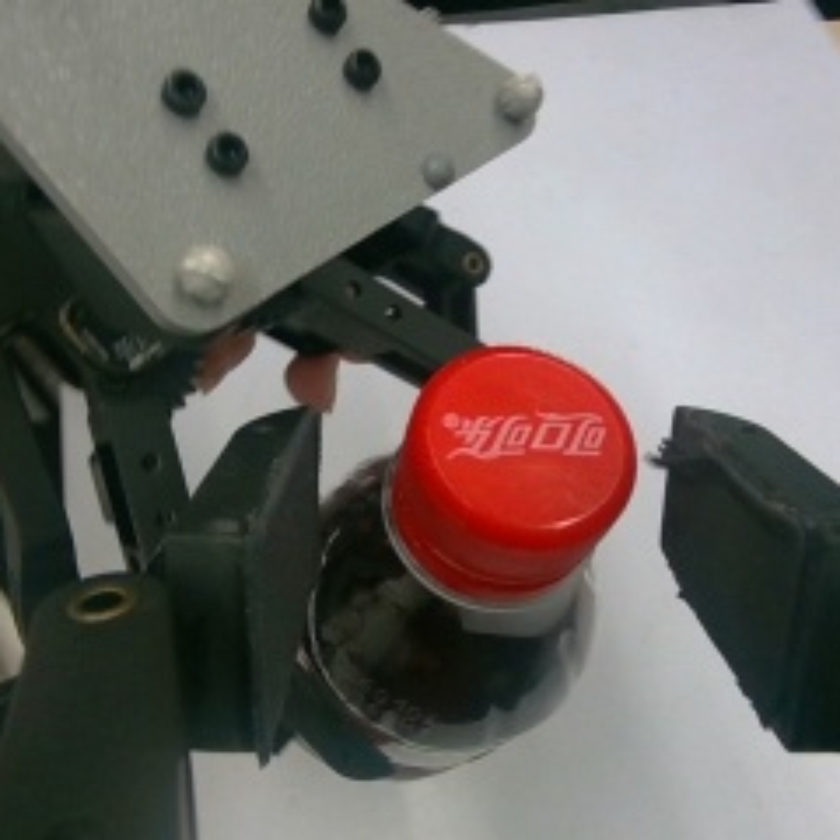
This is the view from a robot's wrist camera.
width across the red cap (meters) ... 0.030
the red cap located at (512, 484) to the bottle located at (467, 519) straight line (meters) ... 0.008
